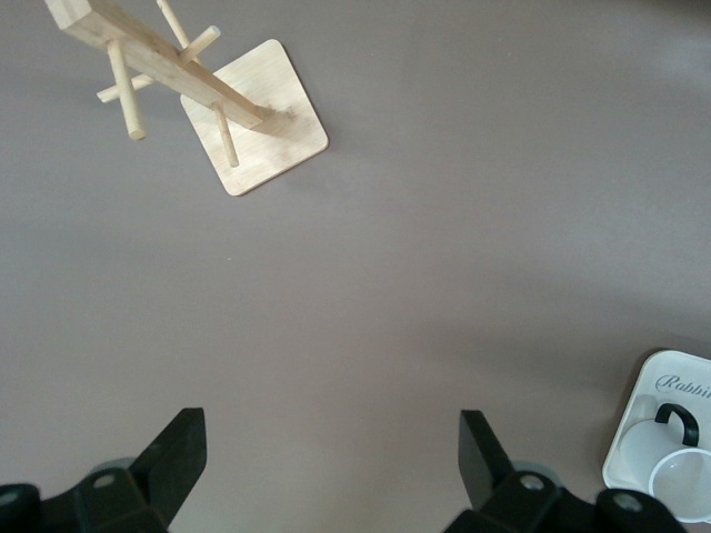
**Question:** Of the spot at 270,40 and the spot at 87,462, which sits deeper in the scene?
a. the spot at 270,40
b. the spot at 87,462
**Answer:** b. the spot at 87,462

**Question:** The spot at 560,142 is how far from the camera?
a. 56 cm
b. 39 cm
c. 79 cm
**Answer:** a. 56 cm

**Question:** What depth does the camera see the spot at 393,486 at?
a. 34 cm
b. 64 cm
c. 18 cm
d. 123 cm
**Answer:** b. 64 cm

**Question:** Tell me the distance between the camera and the spot at 53,128.
a. 107 cm
b. 63 cm
**Answer:** b. 63 cm

